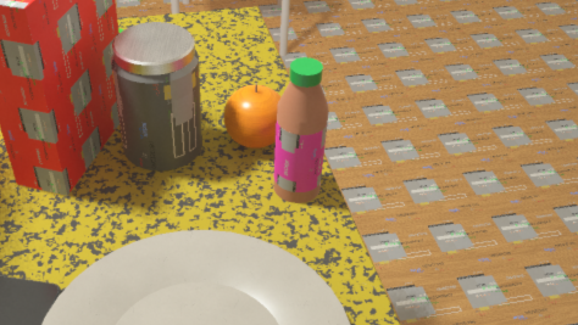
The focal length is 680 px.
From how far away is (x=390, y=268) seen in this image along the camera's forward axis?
1.742 metres

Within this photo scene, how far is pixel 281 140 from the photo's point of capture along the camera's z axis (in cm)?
66.7

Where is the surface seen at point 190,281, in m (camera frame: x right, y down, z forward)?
(-0.089, 0.109, 0.615)

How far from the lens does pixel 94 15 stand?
0.682 meters

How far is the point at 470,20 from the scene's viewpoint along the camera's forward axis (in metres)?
2.752

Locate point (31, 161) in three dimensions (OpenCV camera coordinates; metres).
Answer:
(-0.260, -0.001, 0.677)

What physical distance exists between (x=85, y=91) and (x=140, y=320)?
0.827ft

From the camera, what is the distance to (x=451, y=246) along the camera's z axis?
5.945 feet

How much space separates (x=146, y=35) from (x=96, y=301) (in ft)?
0.878

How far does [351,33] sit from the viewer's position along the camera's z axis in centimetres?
263.4

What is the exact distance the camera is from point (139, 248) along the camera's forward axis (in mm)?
629

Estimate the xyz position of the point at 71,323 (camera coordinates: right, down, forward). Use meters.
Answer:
(-0.184, 0.136, 0.564)

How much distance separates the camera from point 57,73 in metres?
0.632

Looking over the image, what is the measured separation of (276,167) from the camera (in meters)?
0.697
